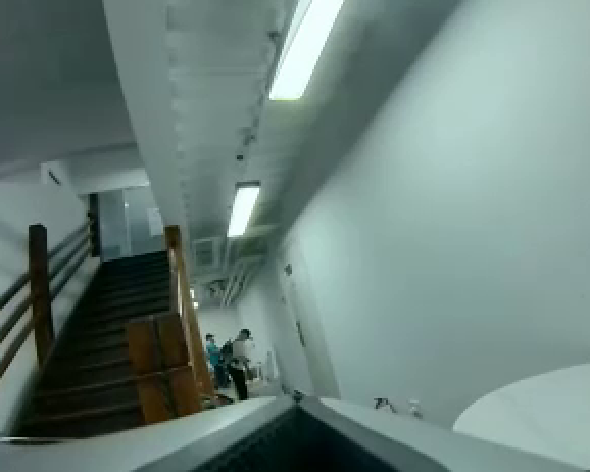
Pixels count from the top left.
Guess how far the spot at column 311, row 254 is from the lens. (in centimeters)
308.7 cm
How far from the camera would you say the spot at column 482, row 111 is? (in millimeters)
1080 mm
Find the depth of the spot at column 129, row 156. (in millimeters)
5797 mm
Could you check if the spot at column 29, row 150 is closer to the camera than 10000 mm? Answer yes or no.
Yes
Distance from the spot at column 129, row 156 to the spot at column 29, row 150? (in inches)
75.6 in
